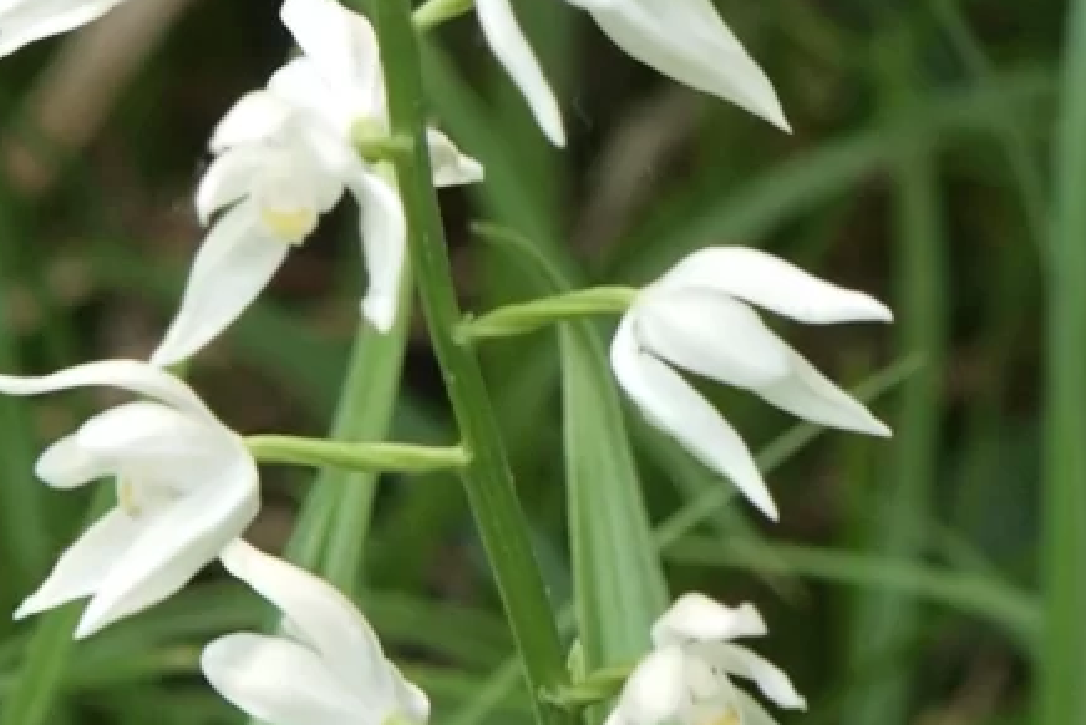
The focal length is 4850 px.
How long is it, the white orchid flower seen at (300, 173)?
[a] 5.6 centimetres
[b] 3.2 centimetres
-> b
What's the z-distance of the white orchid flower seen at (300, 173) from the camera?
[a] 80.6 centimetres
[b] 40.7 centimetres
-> b
